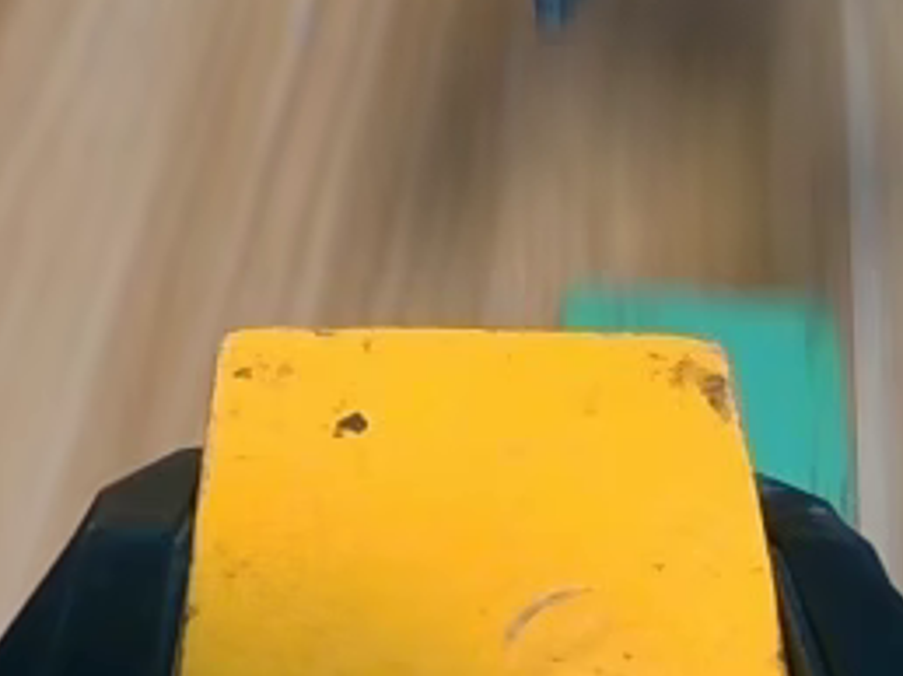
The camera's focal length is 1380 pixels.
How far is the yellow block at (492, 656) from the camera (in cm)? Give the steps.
Actual size ≈ 4.1 cm
Edges: (180, 656), (785, 656)
Size in pixels = 785 − 180 = 605 px
Depth = focal length × actual size ÷ size in pixels = 1380 × 4.1 ÷ 605 = 9.4 cm
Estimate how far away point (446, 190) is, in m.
0.33
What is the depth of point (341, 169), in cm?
33.8
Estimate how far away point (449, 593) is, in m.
0.10
